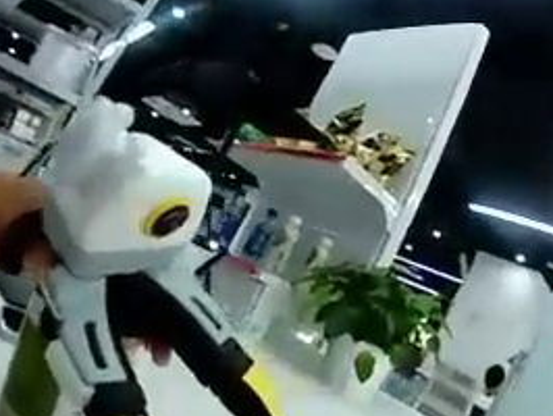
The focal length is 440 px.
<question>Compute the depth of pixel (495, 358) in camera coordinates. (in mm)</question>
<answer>4373 mm</answer>
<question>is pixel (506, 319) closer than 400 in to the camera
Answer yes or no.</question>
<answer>yes</answer>
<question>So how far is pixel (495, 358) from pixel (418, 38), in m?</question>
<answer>4.123 m</answer>
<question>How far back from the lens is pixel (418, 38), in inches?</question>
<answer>63.7 in</answer>
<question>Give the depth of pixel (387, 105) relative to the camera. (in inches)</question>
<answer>61.6 in</answer>
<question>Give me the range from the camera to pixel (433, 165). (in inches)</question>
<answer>54.8 in</answer>
